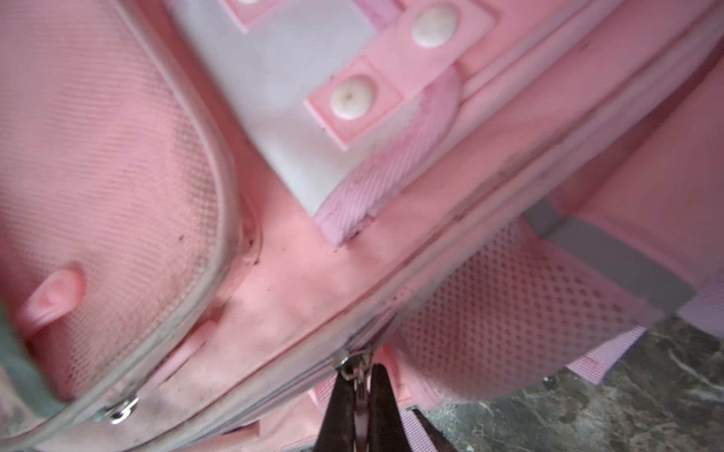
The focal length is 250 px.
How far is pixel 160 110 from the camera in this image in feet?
0.243

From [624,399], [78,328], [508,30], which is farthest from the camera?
[624,399]

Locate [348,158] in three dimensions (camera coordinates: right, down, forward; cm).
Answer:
(-0.3, -1.9, 6.8)

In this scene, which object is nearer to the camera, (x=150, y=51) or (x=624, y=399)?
(x=150, y=51)

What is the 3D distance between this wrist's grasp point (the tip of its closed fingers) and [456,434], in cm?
11.1

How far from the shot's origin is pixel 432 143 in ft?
0.211

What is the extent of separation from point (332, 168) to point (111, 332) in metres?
0.086

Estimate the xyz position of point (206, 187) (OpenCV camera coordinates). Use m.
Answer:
(-0.041, -0.012, 0.068)

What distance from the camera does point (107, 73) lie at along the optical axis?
0.082m

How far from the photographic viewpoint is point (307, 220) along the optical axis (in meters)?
0.071

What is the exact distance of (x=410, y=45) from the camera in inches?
2.69

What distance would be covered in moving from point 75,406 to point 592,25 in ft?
0.581

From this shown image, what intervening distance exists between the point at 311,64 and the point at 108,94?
2.69 inches

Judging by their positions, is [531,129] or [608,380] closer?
[531,129]

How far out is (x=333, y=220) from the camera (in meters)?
0.067

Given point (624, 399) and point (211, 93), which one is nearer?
point (211, 93)

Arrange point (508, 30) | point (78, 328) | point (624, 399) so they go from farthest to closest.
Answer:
point (624, 399), point (78, 328), point (508, 30)

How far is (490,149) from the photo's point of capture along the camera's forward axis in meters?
0.066

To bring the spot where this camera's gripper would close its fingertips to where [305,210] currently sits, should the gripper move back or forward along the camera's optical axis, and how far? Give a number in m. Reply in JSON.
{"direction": "back", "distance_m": 0.024}

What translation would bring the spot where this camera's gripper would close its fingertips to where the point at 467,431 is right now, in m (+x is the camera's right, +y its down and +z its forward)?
(0.067, 0.063, 0.061)

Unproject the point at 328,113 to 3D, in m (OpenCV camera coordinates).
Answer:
(-0.009, -0.031, 0.071)

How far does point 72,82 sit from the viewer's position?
0.287 feet

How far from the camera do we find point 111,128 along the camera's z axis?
82mm

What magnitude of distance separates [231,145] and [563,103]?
0.093 m

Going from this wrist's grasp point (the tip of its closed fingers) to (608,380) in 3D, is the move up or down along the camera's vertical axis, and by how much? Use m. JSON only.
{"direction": "down", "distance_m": 0.021}

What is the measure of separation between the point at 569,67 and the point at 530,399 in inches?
6.14
